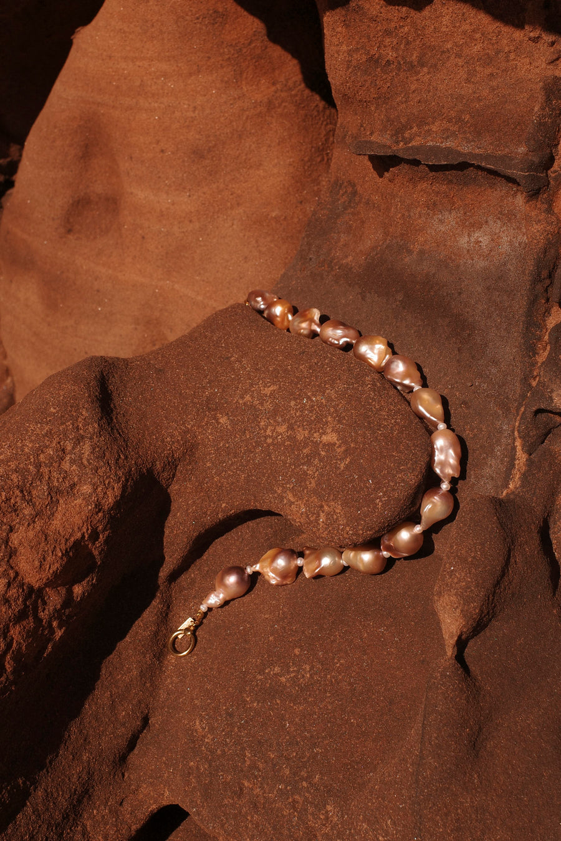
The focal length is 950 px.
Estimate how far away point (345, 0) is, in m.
0.449
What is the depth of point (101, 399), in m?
0.423
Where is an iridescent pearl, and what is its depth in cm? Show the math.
Pixel: (445, 454)
Opposite edges: (443, 429), (448, 481)
Span in the image = sqrt((448 - 443)**2 + (481 - 429)**2) = 52 px
True span ~ 2.4 cm
Depth = focal length * true span / span in the image = 950 * 2.4 / 52 = 43.8 cm
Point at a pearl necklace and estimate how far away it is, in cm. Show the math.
Pixel: (397, 534)
Opposite edges: (183, 655), (390, 350)
Span in the image = sqrt((390 - 183)**2 + (655 - 350)**2) = 369 px
True span ~ 17.1 cm
Depth = focal length * true span / span in the image = 950 * 17.1 / 369 = 44.0 cm
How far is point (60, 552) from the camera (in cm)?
39.7
